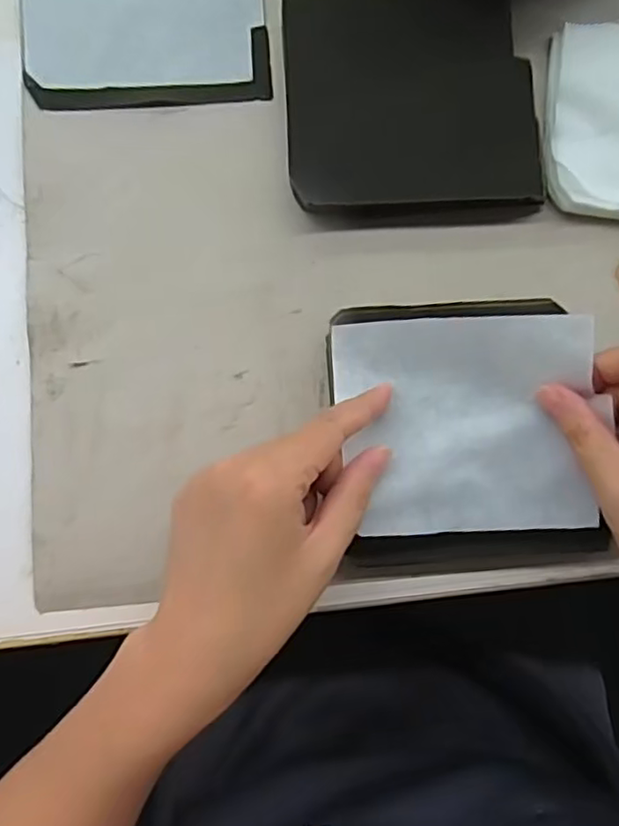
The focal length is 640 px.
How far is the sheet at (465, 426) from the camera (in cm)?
30.5
